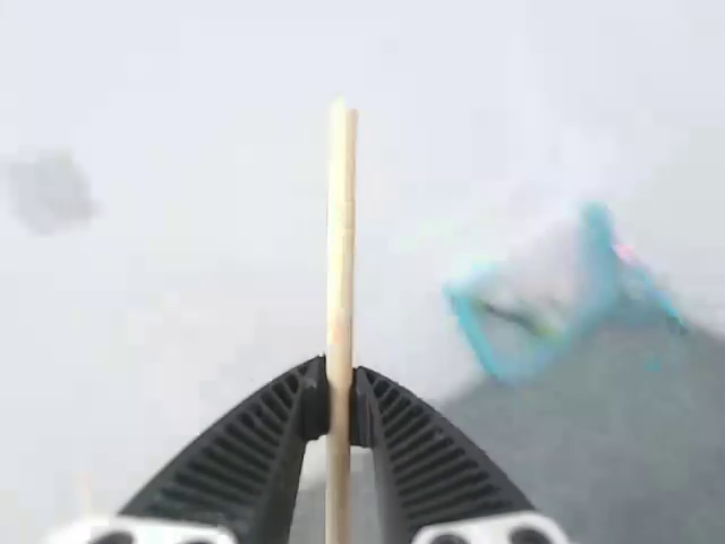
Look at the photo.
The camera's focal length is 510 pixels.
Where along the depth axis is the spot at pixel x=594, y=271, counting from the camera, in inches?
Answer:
I'd estimate 26.4in.
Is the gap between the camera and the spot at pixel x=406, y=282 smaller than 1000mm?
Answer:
yes
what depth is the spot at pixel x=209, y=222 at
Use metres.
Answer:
Roughly 0.481m from the viewpoint.
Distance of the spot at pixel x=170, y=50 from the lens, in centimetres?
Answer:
44.5cm from the camera.
